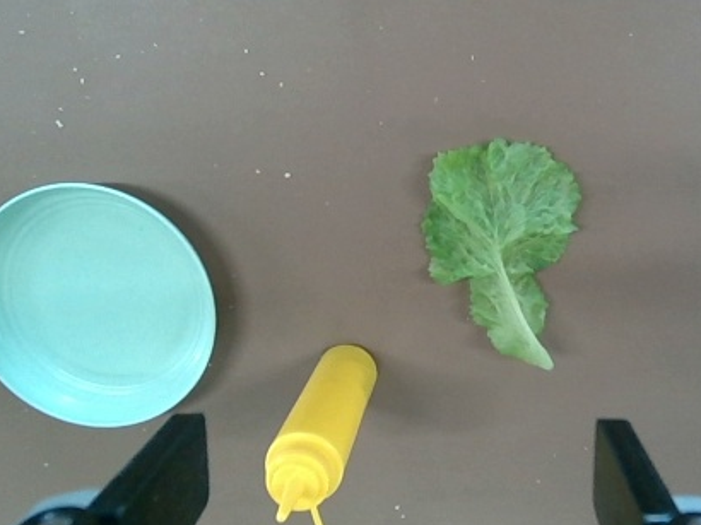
### What lateral correction lines the TCP up with the lettuce leaf near (496,231), in cm?
right: 4.7 centimeters

### how far do I still have to push forward to be even with the lettuce leaf near (496,231)
Use cm.
about 31.6 centimeters

